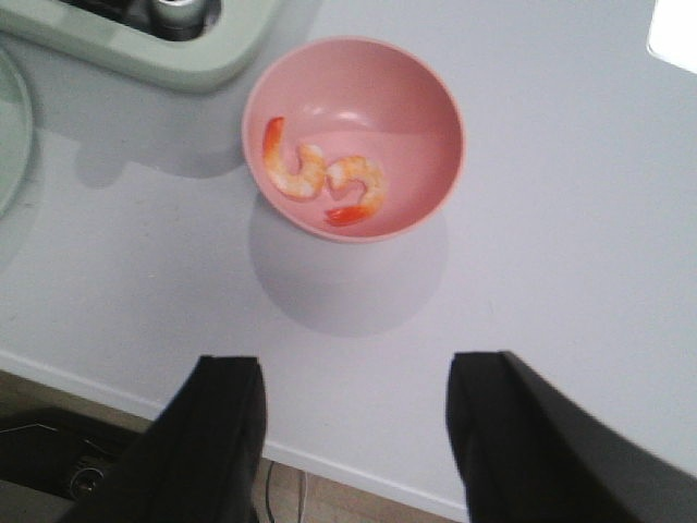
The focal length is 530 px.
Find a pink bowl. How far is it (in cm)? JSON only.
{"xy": [352, 95], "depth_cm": 36.3}
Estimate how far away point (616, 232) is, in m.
0.394
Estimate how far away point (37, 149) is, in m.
0.349
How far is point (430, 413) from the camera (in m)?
0.343
